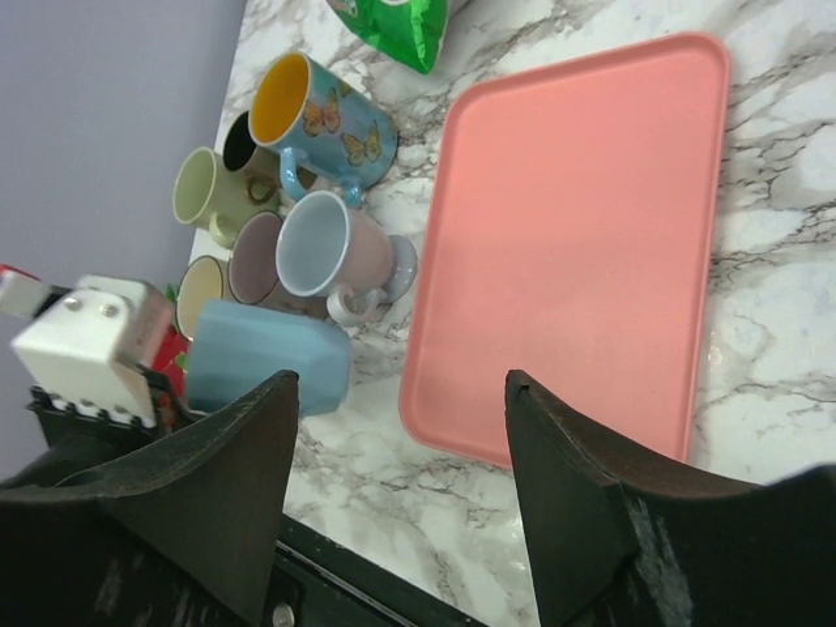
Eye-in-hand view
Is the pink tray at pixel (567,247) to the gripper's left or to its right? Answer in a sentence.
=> To grasp the pink tray at pixel (567,247), the jaws have to slide right.
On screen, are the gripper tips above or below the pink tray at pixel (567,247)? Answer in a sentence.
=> In the shot, the gripper tips are below the pink tray at pixel (567,247).
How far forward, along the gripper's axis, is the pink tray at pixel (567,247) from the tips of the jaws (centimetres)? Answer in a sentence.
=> For the fingertips to be even with the pink tray at pixel (567,247), the arm must advance 19.6 centimetres.
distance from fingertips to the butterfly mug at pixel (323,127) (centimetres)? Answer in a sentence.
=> The distance separating the butterfly mug at pixel (323,127) from the fingertips is 34.0 centimetres.
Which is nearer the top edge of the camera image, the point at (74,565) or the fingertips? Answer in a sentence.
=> The fingertips are nearer the top of the camera image than the point at (74,565).
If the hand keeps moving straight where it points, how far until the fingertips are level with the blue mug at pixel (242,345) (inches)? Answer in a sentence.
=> In the pointing direction, the distance still to close between the jaws and the blue mug at pixel (242,345) is 5.2 inches.
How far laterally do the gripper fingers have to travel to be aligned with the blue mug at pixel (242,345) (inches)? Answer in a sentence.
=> The lateral shift required before the jaws line up with the blue mug at pixel (242,345) is 4.6 inches left.
